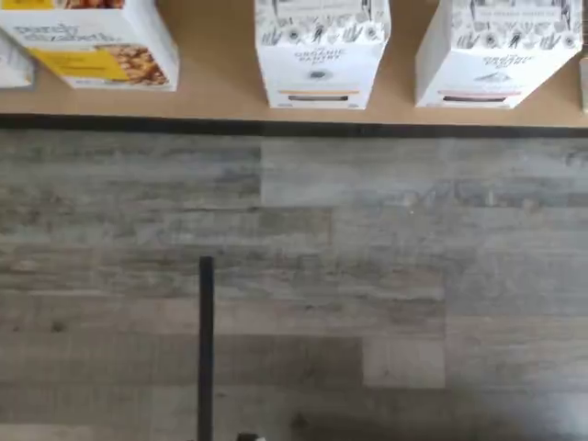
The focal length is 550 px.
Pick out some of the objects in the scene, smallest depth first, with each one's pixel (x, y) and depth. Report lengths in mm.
- white cardboard box: [475, 53]; 516 mm
- white cardboard box: [312, 53]; 528 mm
- white cardboard box: [120, 44]; 561 mm
- white cardboard box: [16, 70]; 659 mm

